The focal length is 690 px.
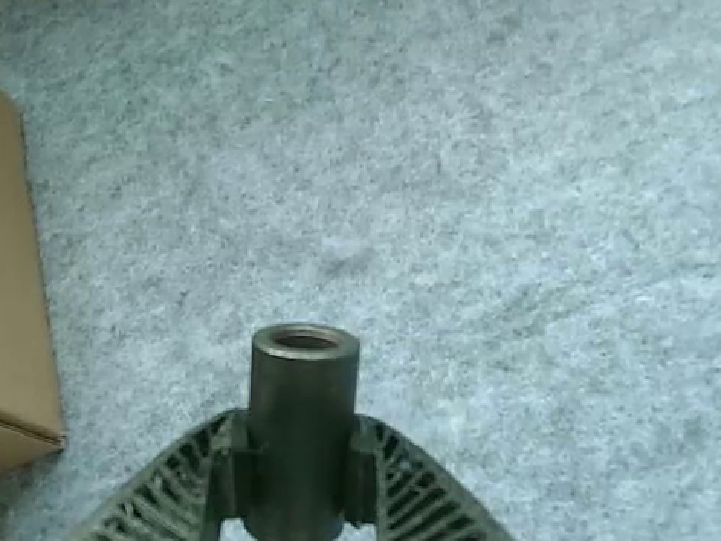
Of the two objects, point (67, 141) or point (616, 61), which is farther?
point (67, 141)

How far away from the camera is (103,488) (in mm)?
194

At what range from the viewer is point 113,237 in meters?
0.235

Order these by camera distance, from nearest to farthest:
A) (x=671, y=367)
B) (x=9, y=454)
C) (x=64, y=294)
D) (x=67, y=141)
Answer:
1. (x=671, y=367)
2. (x=9, y=454)
3. (x=64, y=294)
4. (x=67, y=141)

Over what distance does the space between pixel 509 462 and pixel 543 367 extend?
0.026 metres

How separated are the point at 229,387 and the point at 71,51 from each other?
17.1 cm

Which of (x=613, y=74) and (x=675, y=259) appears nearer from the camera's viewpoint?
(x=675, y=259)

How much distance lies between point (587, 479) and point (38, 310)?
173mm

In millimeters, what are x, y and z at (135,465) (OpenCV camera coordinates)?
(-65, 56, 195)

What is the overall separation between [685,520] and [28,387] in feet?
0.576

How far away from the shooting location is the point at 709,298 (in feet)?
0.581

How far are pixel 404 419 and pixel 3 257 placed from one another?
13.5 centimetres

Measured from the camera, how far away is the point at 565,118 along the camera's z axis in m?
0.211

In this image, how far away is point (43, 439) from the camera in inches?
7.72

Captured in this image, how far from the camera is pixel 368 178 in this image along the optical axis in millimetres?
219

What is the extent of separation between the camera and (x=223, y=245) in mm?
221

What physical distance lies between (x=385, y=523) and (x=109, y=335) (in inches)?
5.84

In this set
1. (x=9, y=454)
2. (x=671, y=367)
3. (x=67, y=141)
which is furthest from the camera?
(x=67, y=141)

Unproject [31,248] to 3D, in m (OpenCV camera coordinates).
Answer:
(-0.113, -0.008, 0.235)

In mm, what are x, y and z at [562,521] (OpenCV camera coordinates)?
(48, 59, 162)

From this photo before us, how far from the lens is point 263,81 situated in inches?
9.82

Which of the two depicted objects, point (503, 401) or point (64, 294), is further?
point (64, 294)

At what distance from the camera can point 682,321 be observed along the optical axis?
0.176 metres
